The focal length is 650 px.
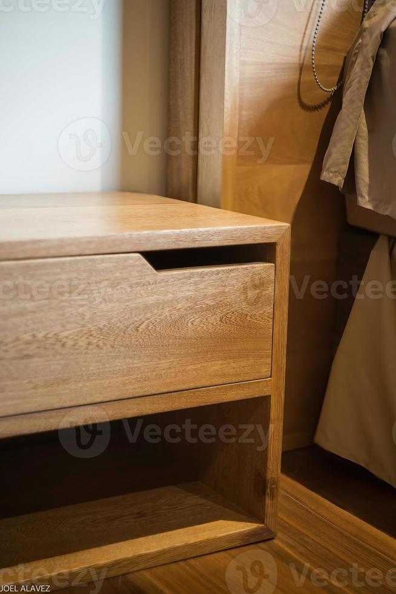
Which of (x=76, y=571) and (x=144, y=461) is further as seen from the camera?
(x=144, y=461)

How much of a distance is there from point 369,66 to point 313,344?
0.50m

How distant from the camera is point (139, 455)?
1220mm

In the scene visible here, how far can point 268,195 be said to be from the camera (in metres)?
1.15

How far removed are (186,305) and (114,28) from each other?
2.02 feet

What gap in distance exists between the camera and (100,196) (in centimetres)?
116

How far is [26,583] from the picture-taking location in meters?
0.86

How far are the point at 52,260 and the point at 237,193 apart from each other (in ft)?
1.49

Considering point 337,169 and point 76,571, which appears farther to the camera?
point 337,169

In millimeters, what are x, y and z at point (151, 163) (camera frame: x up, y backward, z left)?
(256, -1257, 90)

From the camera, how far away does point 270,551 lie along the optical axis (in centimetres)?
96

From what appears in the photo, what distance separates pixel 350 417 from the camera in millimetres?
1166

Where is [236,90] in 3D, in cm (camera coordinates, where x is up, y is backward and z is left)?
(34, -108, -6)

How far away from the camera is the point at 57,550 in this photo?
36.2 inches

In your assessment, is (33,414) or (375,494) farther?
(375,494)

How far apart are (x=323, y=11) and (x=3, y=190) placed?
2.09 ft

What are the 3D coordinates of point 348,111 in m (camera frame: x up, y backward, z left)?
(0.30, -1.06, -0.24)

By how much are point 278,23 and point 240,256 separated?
0.42 m

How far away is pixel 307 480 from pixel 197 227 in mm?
567

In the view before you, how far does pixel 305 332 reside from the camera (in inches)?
48.4

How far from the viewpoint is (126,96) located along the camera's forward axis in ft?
3.98
